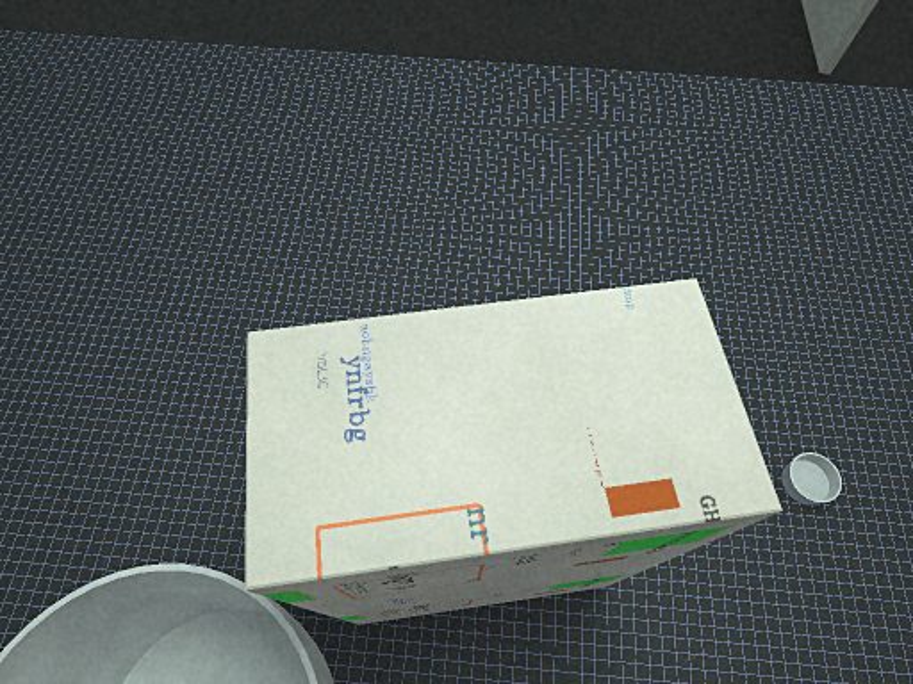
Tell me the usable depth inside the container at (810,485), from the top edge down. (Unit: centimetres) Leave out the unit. 1.2
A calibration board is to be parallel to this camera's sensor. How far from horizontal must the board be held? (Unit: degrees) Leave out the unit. 27
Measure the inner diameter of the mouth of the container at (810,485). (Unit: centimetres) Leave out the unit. 3.3
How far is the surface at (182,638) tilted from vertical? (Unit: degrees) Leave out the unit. 89
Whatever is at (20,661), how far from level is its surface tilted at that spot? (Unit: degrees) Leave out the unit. 87
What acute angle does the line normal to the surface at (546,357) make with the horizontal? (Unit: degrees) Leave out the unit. 90
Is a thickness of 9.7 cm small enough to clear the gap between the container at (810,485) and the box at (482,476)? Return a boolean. true
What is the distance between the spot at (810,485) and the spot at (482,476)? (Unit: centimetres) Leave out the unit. 35.9
